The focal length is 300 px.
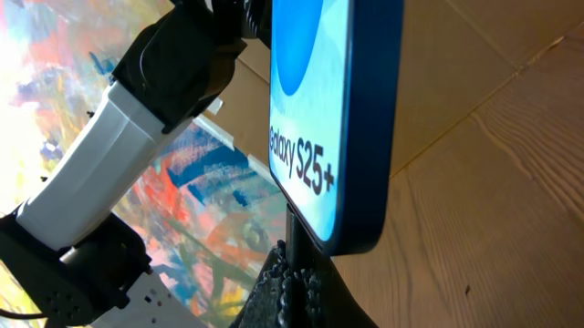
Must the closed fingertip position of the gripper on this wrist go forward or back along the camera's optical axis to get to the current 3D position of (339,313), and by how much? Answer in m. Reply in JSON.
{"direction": "back", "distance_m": 0.032}

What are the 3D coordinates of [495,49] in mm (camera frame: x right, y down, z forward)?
(438, -240, 621)

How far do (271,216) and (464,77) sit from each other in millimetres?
650

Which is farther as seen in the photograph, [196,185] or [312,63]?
[196,185]

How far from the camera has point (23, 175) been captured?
43.66 inches

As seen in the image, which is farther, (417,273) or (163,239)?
(163,239)

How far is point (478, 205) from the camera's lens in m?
0.478

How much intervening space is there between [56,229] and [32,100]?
3.182 feet

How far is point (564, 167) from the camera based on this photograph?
1.308 feet

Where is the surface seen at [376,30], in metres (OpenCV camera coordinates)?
(0.014, -0.022, 0.049)

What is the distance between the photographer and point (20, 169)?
109.8 centimetres

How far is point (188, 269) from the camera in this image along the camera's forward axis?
113.9 cm

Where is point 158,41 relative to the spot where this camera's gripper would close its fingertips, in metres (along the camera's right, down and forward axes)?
(-0.084, -0.113, 0.094)

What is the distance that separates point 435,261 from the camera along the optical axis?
1.551ft

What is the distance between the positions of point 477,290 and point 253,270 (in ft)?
2.675

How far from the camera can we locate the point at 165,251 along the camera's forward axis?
1.120 m

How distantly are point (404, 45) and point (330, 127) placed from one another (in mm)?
695

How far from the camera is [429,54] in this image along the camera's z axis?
650 mm

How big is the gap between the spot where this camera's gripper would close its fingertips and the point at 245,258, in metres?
1.021

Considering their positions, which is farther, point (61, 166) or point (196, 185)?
point (196, 185)

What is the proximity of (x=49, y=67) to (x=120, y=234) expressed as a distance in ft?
2.862

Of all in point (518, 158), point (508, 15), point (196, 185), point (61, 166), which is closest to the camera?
point (61, 166)

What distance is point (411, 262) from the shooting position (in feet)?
1.694

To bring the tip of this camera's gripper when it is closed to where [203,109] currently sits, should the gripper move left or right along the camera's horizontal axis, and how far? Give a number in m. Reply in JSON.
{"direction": "left", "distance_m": 0.067}

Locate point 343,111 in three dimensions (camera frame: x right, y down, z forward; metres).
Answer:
(0.010, -0.009, 0.052)

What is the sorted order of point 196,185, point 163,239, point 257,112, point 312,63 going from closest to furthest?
point 312,63, point 257,112, point 196,185, point 163,239

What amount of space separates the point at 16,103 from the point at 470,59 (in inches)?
52.40
